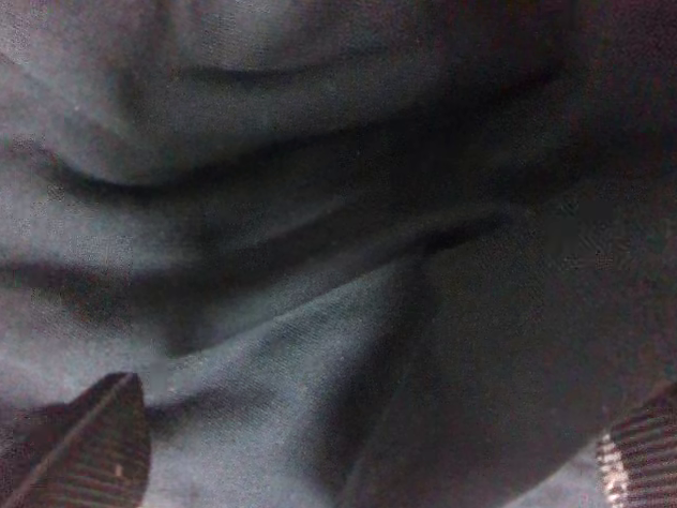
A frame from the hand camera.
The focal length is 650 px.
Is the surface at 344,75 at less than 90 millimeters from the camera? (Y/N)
N

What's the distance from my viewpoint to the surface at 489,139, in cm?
The depth is 13.2 centimeters.

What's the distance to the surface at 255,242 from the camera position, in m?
Around 0.142 meters.

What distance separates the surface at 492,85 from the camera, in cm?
The surface at 492,85 sits about 12.9 centimeters away.

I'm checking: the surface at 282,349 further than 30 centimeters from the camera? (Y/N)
N

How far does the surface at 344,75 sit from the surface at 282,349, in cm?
About 6.4 centimeters apart.

